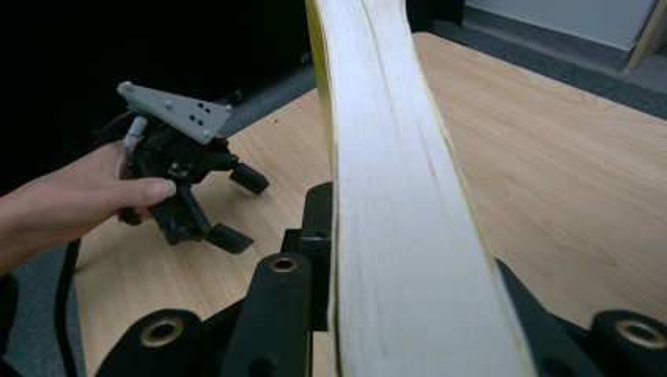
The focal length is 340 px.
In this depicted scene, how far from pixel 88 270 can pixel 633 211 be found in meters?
0.55

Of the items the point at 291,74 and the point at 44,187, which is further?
the point at 291,74

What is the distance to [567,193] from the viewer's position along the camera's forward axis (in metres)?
0.32

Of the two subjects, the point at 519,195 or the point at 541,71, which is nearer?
the point at 519,195

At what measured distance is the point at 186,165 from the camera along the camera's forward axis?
0.30 m

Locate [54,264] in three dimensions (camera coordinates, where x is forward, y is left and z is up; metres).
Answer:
(1.266, 1.039, -0.286)

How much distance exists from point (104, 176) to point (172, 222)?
0.07m

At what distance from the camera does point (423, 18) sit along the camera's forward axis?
1.43 metres

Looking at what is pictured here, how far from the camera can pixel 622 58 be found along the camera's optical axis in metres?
1.23

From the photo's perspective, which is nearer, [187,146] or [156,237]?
[187,146]

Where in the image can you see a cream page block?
(394,195)

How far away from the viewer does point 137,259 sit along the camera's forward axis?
1.227 feet

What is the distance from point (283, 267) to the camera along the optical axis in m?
0.08

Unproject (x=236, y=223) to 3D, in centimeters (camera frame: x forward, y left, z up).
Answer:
(38.0, 10.7, -4.0)

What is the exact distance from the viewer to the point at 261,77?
1584 mm

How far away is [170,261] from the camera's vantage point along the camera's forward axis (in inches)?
14.33

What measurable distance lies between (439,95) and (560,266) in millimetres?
258

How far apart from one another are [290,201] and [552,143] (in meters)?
0.29
